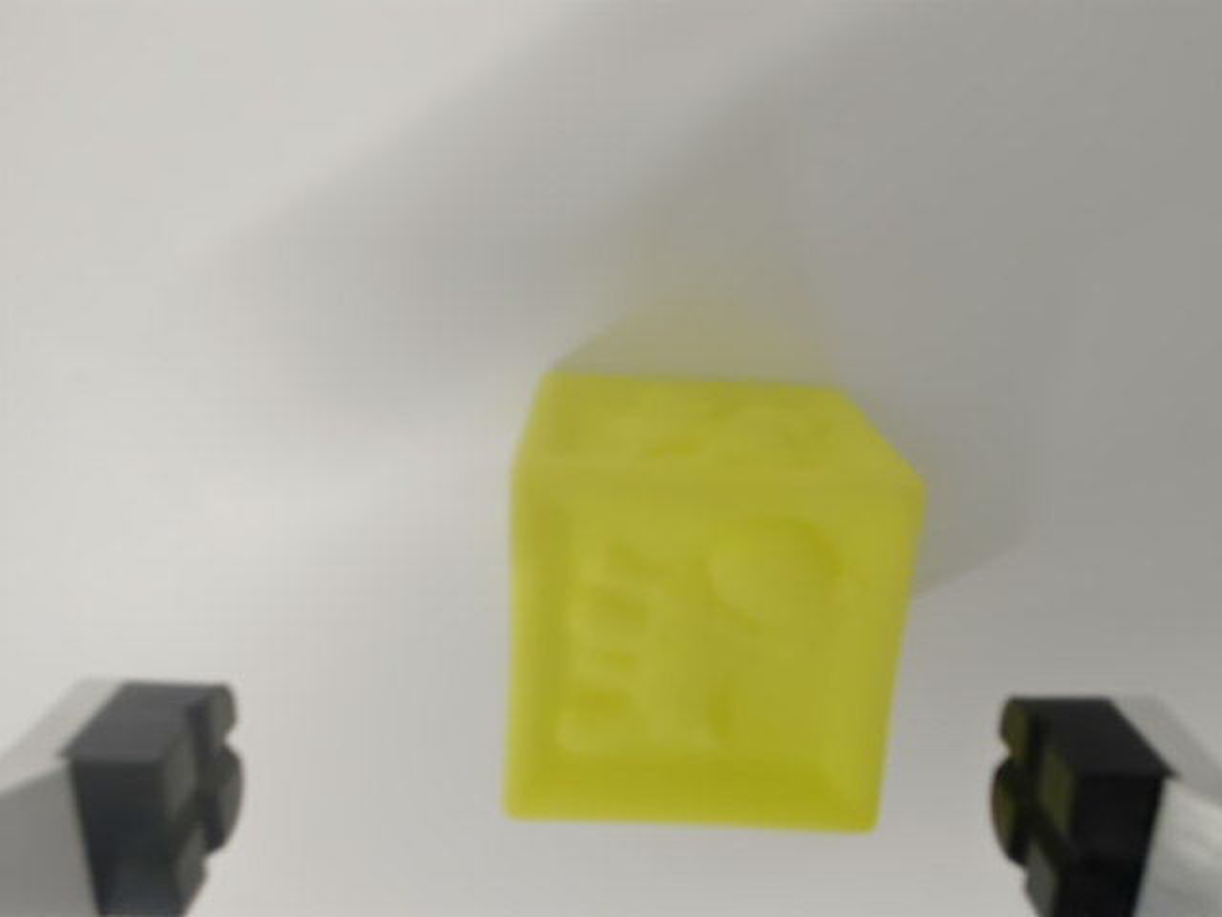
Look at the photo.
Give me the range from the camera to the yellow cube. Report lengths in centimeters. Digits only.
12.5
Actual length of the yellow cube, please. Report lengths in centimeters. Digits only.
7.2
Looking at the picture, what's the actual width of the yellow cube? Report lengths in centimeters. Digits only.
5.1
